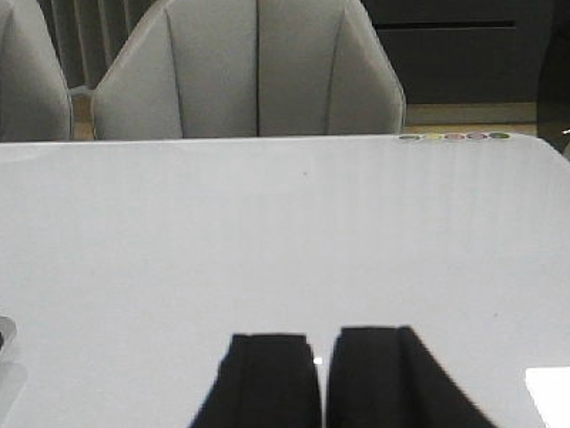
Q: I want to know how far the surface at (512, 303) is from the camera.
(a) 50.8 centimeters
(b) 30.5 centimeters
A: (a)
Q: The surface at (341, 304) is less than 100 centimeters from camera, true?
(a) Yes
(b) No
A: (a)
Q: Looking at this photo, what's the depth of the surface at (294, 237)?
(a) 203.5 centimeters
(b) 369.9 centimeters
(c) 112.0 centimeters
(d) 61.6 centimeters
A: (d)
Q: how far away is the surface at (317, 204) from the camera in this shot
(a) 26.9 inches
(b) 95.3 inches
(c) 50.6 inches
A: (a)
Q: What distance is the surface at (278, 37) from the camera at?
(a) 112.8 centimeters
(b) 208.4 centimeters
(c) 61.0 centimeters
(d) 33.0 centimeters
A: (a)
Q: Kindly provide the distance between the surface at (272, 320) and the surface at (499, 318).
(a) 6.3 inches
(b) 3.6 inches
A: (a)
